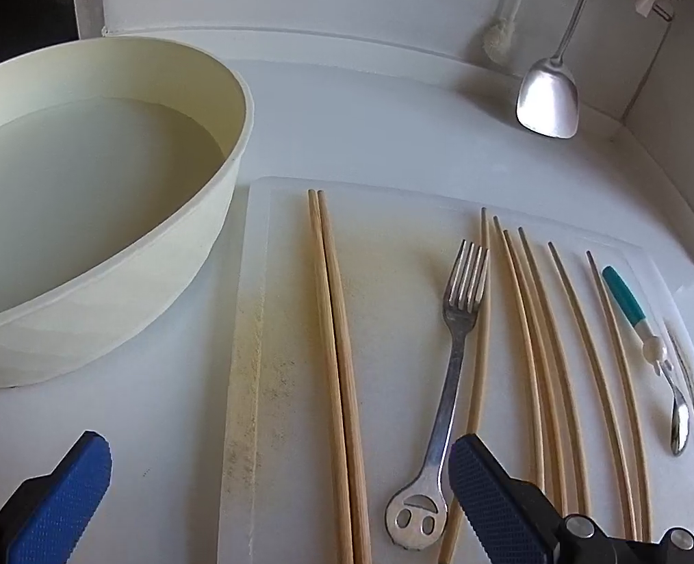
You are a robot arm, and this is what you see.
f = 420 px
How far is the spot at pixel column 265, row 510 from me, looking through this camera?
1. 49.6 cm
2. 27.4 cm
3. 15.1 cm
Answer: 3
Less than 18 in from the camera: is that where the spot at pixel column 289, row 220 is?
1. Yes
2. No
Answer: 1
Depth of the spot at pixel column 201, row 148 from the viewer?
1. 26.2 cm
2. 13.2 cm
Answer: 1
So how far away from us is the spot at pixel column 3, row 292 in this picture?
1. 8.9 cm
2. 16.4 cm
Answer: 2
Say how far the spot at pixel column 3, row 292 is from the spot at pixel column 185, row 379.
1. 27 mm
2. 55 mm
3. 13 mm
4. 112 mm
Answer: 4
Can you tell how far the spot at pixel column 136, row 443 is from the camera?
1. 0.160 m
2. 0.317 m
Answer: 1
